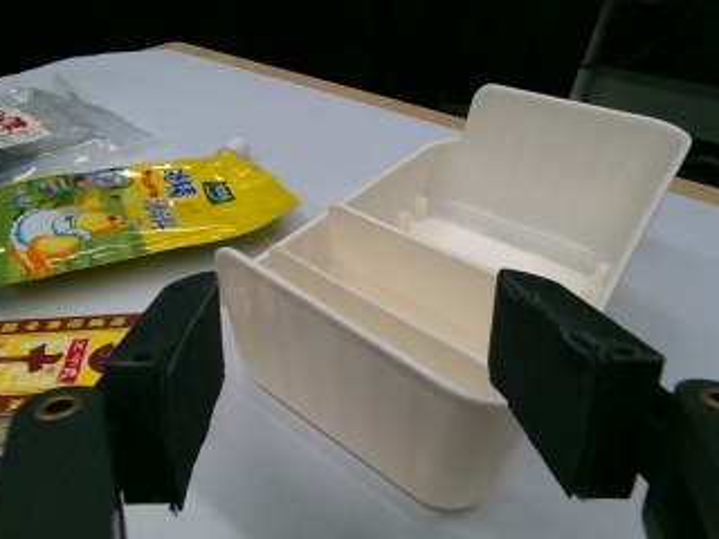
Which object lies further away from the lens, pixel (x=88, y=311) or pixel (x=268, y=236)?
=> pixel (x=268, y=236)
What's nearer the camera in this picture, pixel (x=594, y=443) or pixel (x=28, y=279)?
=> pixel (x=594, y=443)
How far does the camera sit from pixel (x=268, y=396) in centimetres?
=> around 23.8 centimeters
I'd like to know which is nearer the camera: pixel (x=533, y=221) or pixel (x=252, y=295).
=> pixel (x=252, y=295)
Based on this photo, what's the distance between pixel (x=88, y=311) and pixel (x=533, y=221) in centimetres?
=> around 29.2 centimeters
